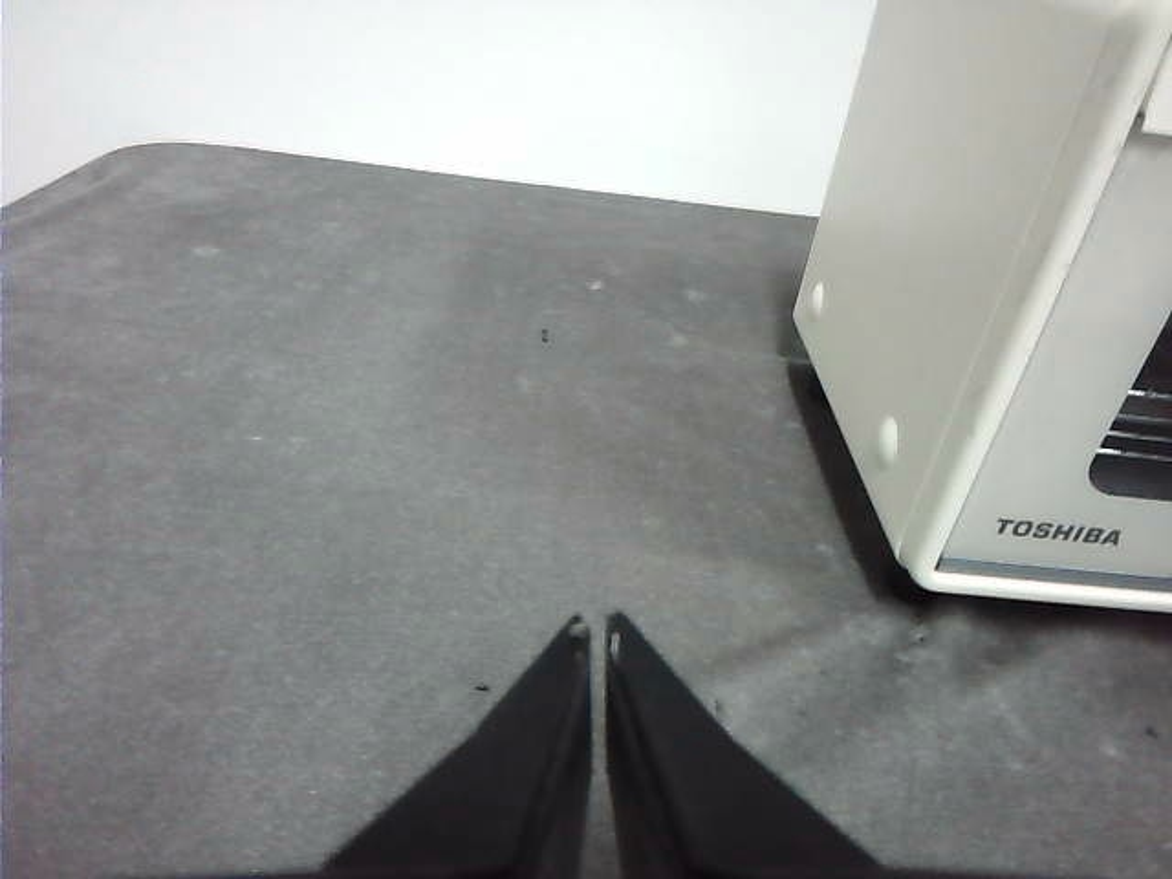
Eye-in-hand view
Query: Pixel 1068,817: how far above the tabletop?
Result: 0.0 centimetres
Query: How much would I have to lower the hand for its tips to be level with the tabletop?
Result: 11.6 centimetres
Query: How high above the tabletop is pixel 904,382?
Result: 7.6 centimetres
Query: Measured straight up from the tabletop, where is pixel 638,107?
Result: 6.9 centimetres
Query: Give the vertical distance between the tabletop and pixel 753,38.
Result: 12.6 centimetres
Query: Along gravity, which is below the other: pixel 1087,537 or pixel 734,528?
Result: pixel 734,528
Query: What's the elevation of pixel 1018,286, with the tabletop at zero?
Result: 13.1 centimetres
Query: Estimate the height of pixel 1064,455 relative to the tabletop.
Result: 8.1 centimetres
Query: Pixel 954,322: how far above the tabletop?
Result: 10.8 centimetres
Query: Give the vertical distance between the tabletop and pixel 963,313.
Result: 11.3 centimetres
